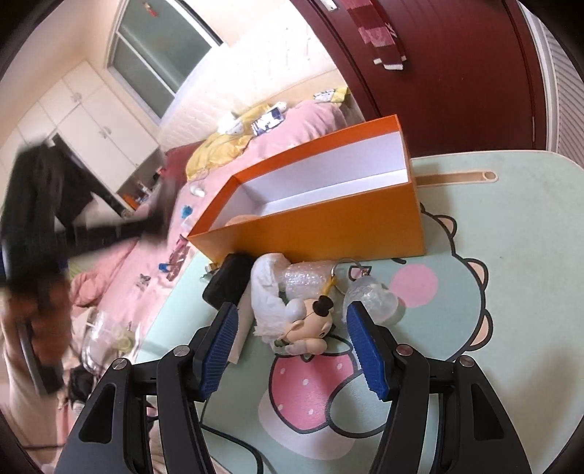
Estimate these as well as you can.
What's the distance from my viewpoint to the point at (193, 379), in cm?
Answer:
6.5 cm
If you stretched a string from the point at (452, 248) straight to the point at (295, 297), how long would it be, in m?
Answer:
0.126 m
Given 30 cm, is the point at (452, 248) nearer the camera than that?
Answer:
Yes
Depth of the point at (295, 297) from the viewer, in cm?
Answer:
16.3 cm
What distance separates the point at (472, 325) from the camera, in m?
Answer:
0.099 m
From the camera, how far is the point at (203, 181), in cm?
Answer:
97.5 cm
